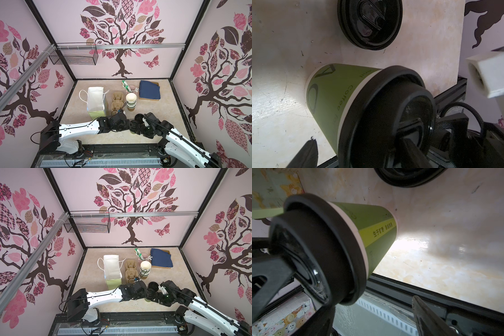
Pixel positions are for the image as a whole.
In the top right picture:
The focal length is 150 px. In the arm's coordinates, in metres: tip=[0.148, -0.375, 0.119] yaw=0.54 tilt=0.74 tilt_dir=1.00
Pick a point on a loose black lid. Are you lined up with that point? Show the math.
Loose black lid: at (370, 9)
Going straight down, the gripper lands at: (356, 149)
Offset right in the picture ~ 0.096 m
Offset up in the picture ~ 0.098 m
Picture right, in the arm's axes = (cos(yaw), sin(yaw)) = (cos(0.54), sin(0.54)) = (0.858, 0.514)
Picture up, in the arm's axes = (-sin(yaw), cos(yaw)) = (-0.514, 0.858)
Move = offset right * picture right + offset up * picture up = 0.096 * (0.858, 0.514) + 0.098 * (-0.514, 0.858) = (0.032, 0.133) m
Target = tip + move = (0.148, -0.375) + (0.032, 0.133) = (0.180, -0.242) m
Distance to move = sqrt(0.032**2 + 0.133**2) = 0.137 m
Lined up (within 0.02 m)? 0.137 >= 0.02, so no
